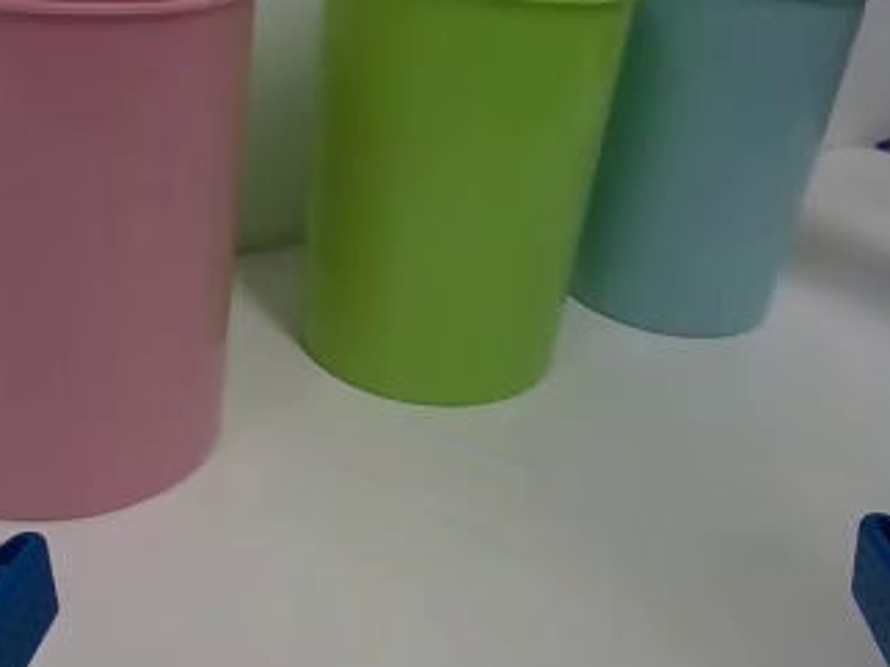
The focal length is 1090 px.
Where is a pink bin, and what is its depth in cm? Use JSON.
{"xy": [42, 169], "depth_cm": 36.2}
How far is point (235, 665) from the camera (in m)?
0.38
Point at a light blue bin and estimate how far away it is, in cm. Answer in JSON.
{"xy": [723, 100], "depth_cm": 56.3}
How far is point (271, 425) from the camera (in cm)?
50.5
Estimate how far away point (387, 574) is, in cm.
42.7
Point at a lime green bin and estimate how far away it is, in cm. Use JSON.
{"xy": [461, 125], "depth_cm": 46.6}
